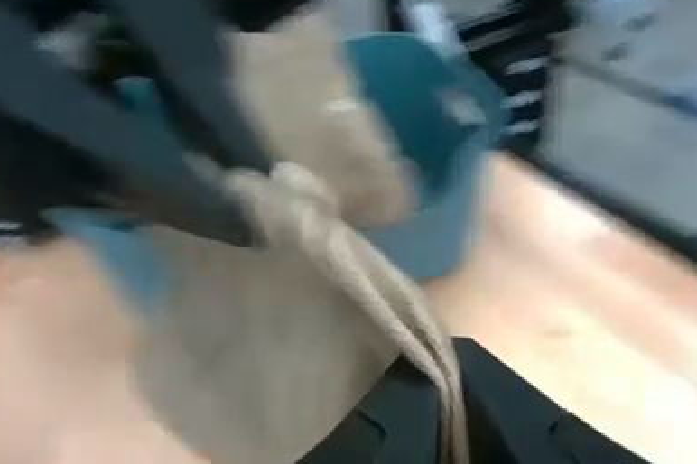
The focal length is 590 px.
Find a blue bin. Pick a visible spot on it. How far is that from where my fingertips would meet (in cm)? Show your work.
Where the fingertips would meet: at (444, 363), depth ≈ 11.0 cm
Blue bin: at (410, 80), depth ≈ 46.7 cm
Forward = object depth - fingertip depth = 46.7 - 11.0 = 35.7 cm
Right of the fingertips ≈ 0.6 cm
Down from the fingertips ≈ -16.3 cm
Distance = √(forward² + right² + down²) = √(35.7² + 0.6² + (-16.3)²) = 39.2 cm
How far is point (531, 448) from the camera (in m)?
0.065
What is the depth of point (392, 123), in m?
0.486
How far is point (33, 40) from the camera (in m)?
0.140
